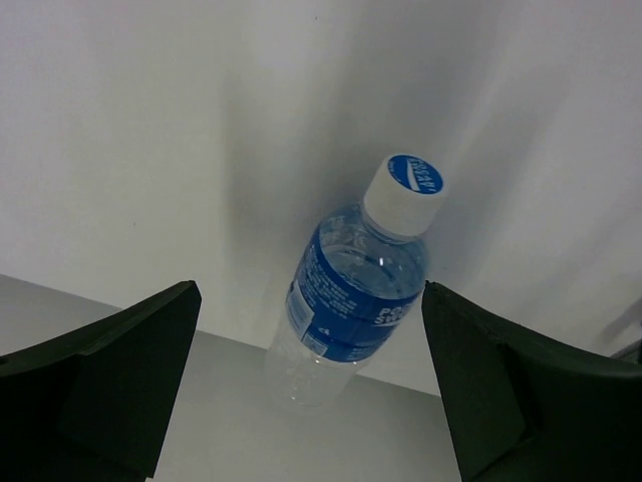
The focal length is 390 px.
With fingers that open to 6 cm, is the blue-topped white cap at (x=406, y=191) narrow enough for the gripper to close around it?
Answer: yes
what's the camera-frame offset from the blue-topped white cap at (x=406, y=191) to the blue-capped bottle at (x=359, y=276) (left/right, up/down, forward/back)?
Answer: left by 1.7 cm, then down by 3.6 cm, then forward by 2.5 cm
